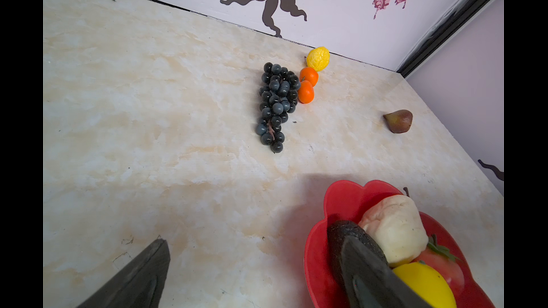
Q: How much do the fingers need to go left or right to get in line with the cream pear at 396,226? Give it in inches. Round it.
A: 7 right
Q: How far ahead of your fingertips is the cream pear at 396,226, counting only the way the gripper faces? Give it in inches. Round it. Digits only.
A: 4
